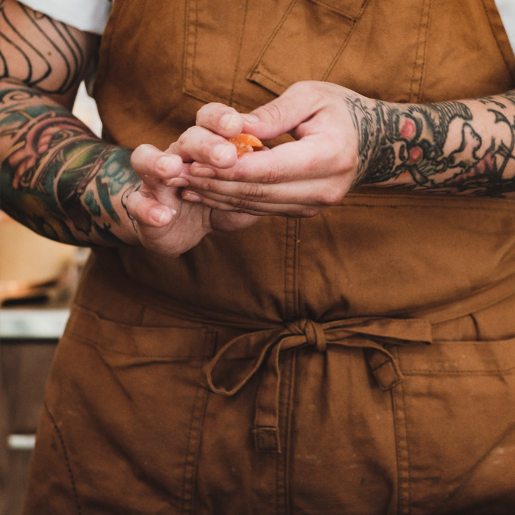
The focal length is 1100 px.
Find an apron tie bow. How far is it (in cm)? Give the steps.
Position in the image: (301, 335)
Endpoints: (209, 387), (429, 324)
Span in the image = sqrt((429 - 209)^2 + (387 - 324)^2) = 229 px
Actual span ≈ 20.5 cm
Depth = focal length * actual span / span in the image = 1100 * 20.5 / 229 = 98.5 cm
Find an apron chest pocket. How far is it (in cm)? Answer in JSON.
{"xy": [322, 37], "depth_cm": 97.4}
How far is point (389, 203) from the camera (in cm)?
98.6
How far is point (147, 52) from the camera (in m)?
1.00
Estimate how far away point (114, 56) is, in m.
1.03
